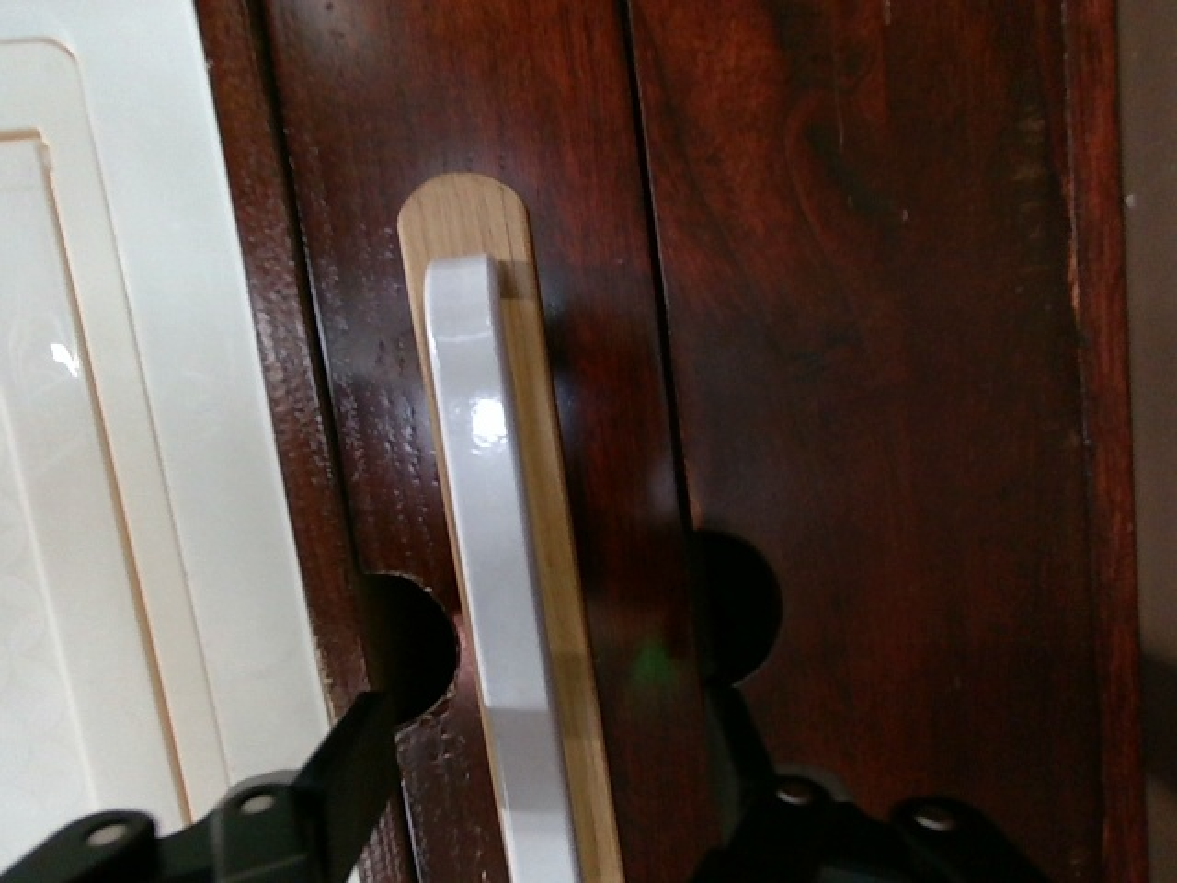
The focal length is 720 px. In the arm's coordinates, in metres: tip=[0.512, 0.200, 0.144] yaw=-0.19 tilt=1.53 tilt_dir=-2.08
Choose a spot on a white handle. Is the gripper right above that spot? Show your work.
White handle: pixel (486, 552)
Going straight down, the gripper lands at: (1157, 597)
Error right in the image ≈ -0.029 m
Error up in the image ≈ 0.029 m
Image right, in the arm's axes = (cos(yaw), sin(yaw)) = (cos(-0.19), sin(-0.19)) = (0.982, -0.189)
Image up, in the arm's axes = (-sin(yaw), cos(yaw)) = (0.189, 0.982)
Move = error right × image right + error up × image up = -0.029 × (0.982, -0.189) + 0.029 × (0.189, 0.982) = (-0.023, 0.034) m
New position = tip + move = (0.512, 0.200) + (-0.023, 0.034) = (0.489, 0.234) m
Distance to move = √((-0.023)² + 0.034²) = 0.041 m
Lined up (within 0.02 m)? 0.041 ≥ 0.02, so no
